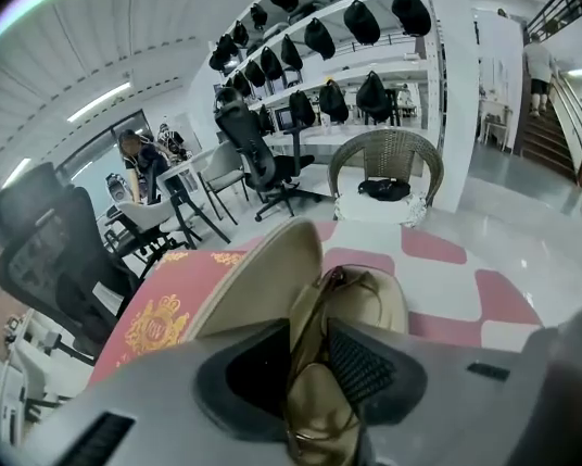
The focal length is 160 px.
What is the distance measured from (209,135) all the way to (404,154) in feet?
16.000

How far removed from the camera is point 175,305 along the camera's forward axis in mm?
136

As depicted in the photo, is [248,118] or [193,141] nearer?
[248,118]

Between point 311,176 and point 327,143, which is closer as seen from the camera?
point 327,143

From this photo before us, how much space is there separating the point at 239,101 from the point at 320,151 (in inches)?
50.37

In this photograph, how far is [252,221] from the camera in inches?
68.07

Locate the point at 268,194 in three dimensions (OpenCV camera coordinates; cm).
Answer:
(-26.5, -45.0, 191.5)

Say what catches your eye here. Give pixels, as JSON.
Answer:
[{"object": "beige glasses case", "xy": [265, 274]}]

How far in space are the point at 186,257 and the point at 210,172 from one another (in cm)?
147.1

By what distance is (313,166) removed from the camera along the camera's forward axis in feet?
6.551

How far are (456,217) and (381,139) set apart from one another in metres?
0.951

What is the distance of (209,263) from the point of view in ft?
0.559

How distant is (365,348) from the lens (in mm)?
66

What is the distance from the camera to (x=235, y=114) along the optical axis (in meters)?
0.982

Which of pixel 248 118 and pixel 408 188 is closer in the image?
pixel 408 188

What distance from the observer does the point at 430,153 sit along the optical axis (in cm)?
55.8

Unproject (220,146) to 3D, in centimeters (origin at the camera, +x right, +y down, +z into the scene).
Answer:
(-61.2, -75.0, 128.8)

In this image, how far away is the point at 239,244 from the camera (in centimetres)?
146.6
